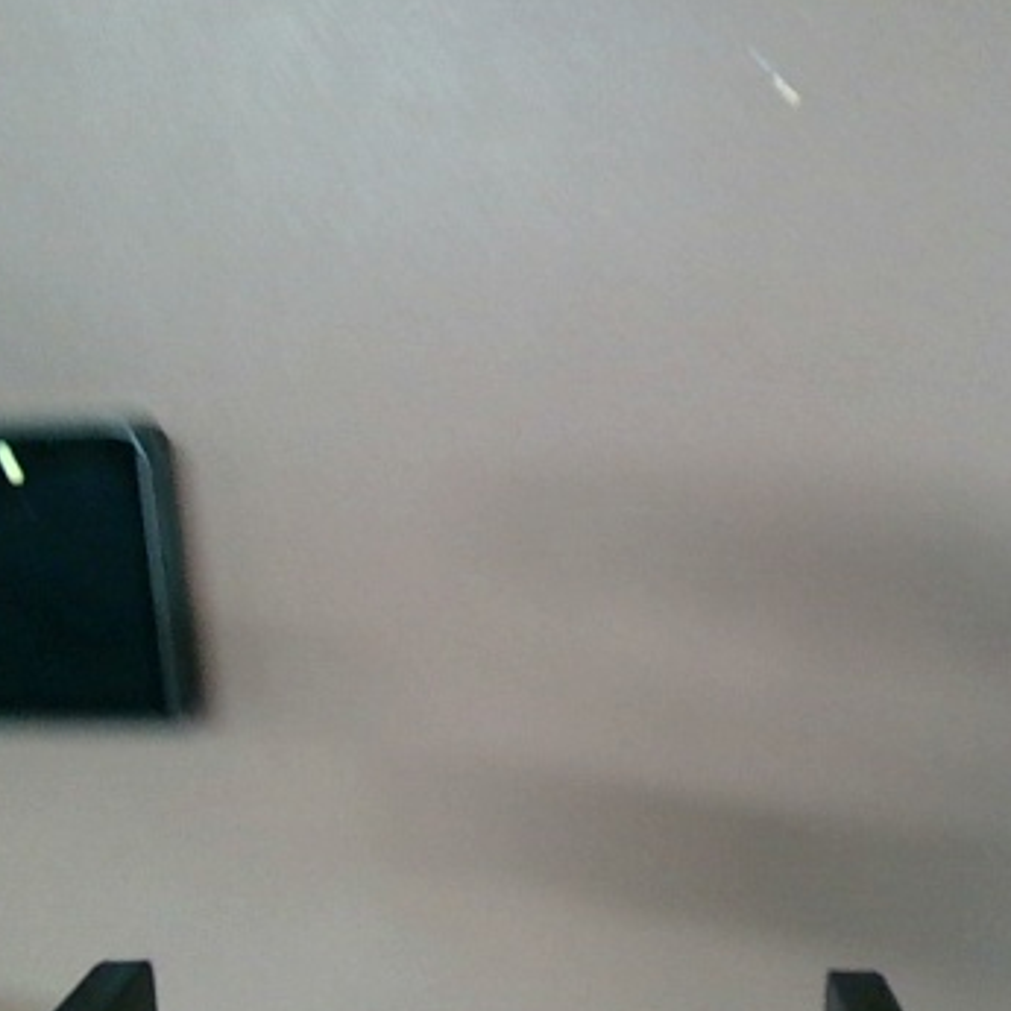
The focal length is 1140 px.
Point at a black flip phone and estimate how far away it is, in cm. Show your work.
Location: (36, 528)
Endpoints: (36, 422), (45, 715)
Span in the image = √((45 - 36)² + (715 - 422)²) = 293 px
Actual span ≈ 8.1 cm
Distance from the camera = focal length · actual span / span in the image = 1140 · 8.1 / 293 = 31.5 cm
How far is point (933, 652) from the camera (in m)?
0.293
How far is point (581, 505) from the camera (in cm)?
29.1
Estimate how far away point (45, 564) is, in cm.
30.0
